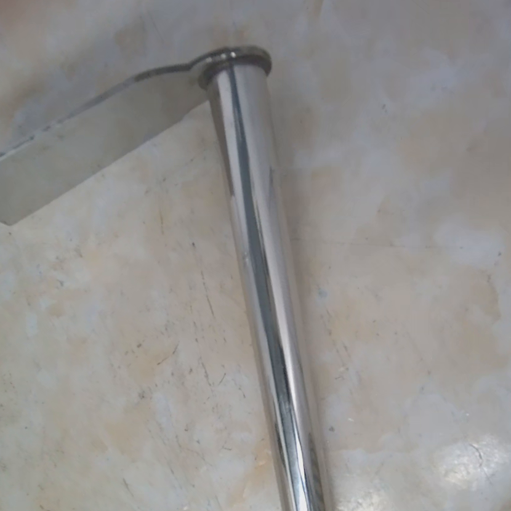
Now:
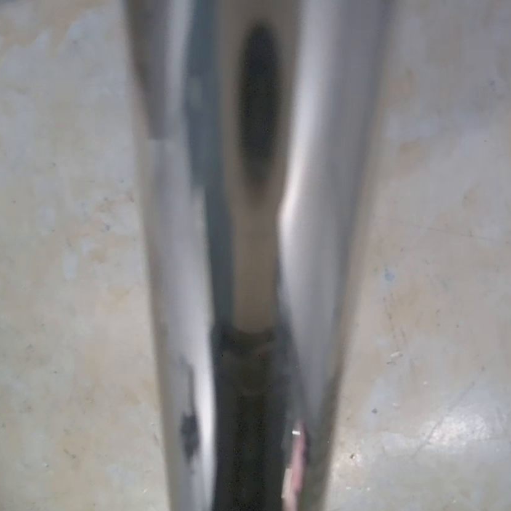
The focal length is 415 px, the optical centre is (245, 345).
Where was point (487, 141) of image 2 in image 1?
[389, 156]
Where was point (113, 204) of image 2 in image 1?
[64, 260]
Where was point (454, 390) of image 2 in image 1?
[405, 397]
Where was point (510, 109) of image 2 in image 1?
[404, 125]
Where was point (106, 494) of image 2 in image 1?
out of view
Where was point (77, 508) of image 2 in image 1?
out of view
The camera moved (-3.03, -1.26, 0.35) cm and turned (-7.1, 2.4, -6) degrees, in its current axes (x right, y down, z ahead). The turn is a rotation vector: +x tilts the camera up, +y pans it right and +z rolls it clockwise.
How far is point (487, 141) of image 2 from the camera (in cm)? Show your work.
Same point in image 1: (389, 156)
Lens distortion: small, but non-square pixels can throw off triangulation
Estimated depth ≈ 15.0 cm
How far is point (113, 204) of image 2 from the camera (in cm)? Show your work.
Same point in image 1: (64, 260)
Lens distortion: small, but non-square pixels can throw off triangulation
Estimated depth ≈ 18.7 cm
